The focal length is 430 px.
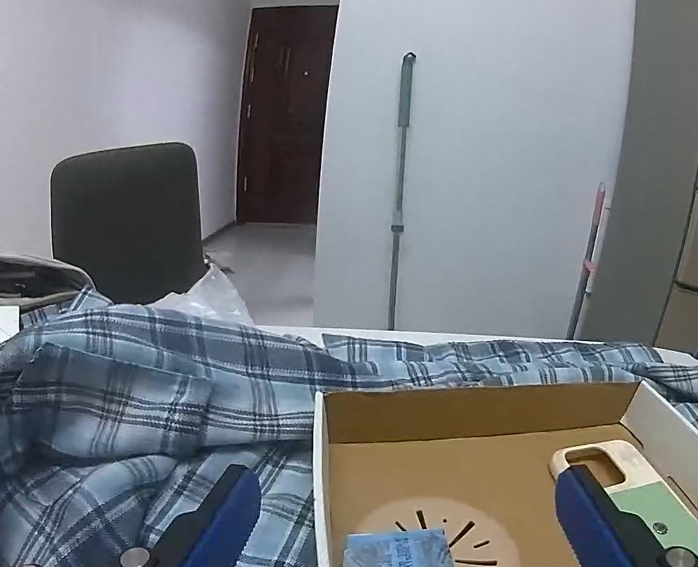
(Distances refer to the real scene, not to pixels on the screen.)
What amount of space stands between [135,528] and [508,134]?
52.98 inches

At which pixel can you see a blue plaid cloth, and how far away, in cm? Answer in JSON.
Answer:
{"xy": [61, 440], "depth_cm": 19.2}

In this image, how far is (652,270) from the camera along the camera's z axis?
3.124 feet

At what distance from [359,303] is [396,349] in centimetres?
107.9

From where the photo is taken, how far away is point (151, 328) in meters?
0.244

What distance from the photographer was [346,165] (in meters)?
1.307

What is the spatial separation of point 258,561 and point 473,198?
127.2 centimetres

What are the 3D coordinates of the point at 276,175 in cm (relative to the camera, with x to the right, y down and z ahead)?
(-69.5, -103.2, 395.4)

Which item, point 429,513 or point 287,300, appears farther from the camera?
point 287,300

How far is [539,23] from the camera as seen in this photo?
42.85 inches

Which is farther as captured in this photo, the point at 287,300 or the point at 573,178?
the point at 287,300

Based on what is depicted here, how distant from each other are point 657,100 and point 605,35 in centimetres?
32.3

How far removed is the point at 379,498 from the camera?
0.211m

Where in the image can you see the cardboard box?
(333, 440)

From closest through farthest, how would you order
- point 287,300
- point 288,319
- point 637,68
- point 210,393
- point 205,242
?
point 210,393
point 637,68
point 288,319
point 287,300
point 205,242

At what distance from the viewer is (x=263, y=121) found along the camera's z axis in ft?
12.499

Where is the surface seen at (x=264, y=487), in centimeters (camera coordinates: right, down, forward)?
(-5.0, 11.1, 21.6)

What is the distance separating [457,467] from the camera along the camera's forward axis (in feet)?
0.773

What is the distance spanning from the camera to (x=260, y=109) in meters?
3.778
